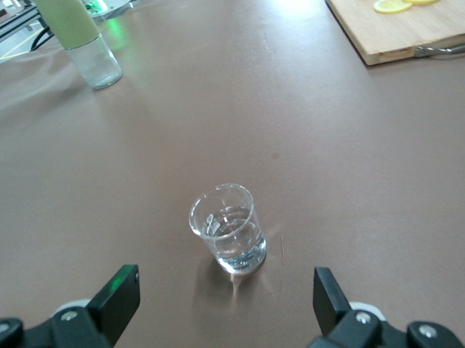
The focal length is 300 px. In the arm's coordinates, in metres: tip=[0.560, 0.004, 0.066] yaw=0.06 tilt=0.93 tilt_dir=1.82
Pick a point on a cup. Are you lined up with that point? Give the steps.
Cup: pixel (224, 220)
Where the gripper would land if lowered straight down: (258, 317)
Offset right in the image ≈ -0.020 m
Offset up in the image ≈ 0.069 m
Image right, in the arm's axes = (cos(yaw), sin(yaw)) = (cos(0.06), sin(0.06)) = (0.998, 0.060)
Image up, in the arm's axes = (-sin(yaw), cos(yaw)) = (-0.060, 0.998)
Move = offset right × image right + offset up × image up = -0.020 × (0.998, 0.060) + 0.069 × (-0.060, 0.998) = (-0.024, 0.068) m
New position = tip + move = (0.560, 0.004) + (-0.024, 0.068) = (0.536, 0.072) m
Length of the move = √((-0.024)² + 0.068²) = 0.072 m
Lined up (within 0.02 m)? 0.072 ≥ 0.02, so no
